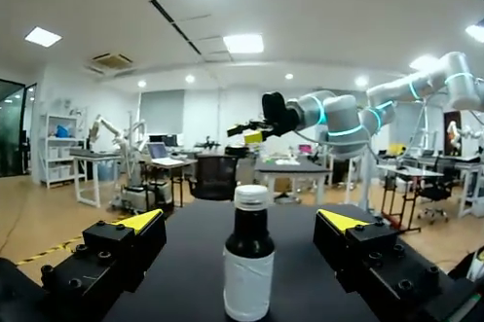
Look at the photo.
1. What's the cap's width?
38 mm
